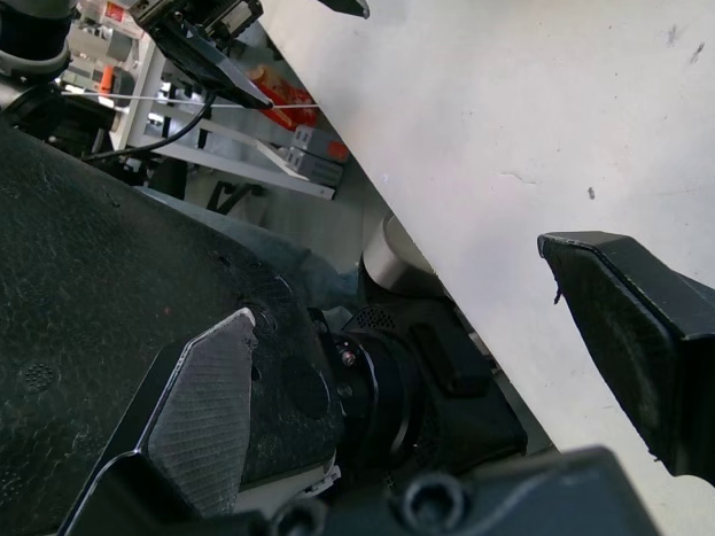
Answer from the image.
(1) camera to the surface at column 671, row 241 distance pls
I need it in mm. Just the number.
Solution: 152
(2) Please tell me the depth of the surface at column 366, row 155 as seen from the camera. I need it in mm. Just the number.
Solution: 292
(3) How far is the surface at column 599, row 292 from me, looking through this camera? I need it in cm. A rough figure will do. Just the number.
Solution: 8
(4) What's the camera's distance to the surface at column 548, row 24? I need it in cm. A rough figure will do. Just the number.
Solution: 20
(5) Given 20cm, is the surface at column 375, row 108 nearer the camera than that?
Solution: no
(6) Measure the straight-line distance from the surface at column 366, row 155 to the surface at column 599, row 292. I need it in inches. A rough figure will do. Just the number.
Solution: 9
